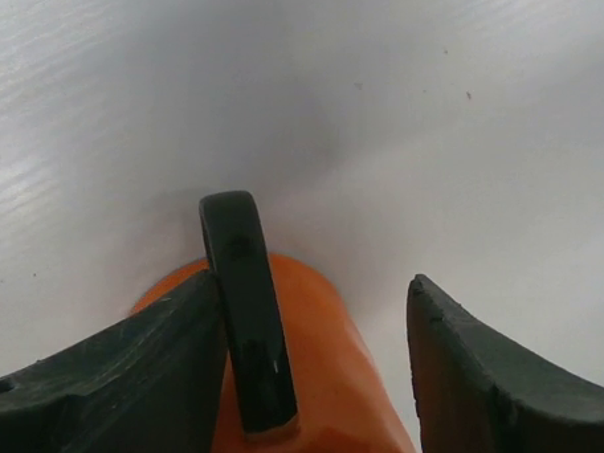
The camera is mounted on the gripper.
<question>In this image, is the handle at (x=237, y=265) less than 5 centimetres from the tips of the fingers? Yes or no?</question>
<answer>yes</answer>
